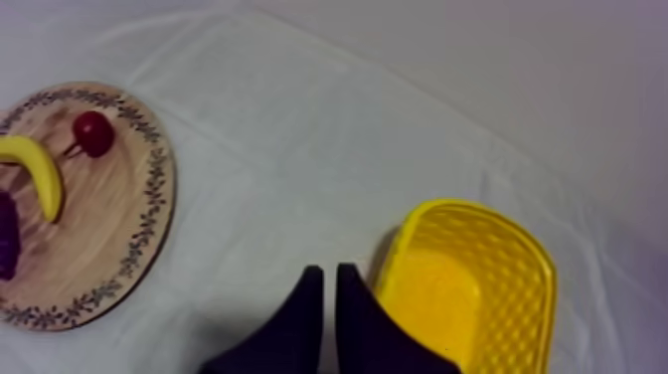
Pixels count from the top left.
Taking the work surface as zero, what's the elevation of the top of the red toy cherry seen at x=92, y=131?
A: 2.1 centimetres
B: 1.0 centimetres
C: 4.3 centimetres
C
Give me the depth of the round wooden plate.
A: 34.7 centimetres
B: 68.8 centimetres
A
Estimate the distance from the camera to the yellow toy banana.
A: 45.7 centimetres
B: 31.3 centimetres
B
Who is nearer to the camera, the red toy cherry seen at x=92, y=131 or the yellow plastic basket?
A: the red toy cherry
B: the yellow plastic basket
A
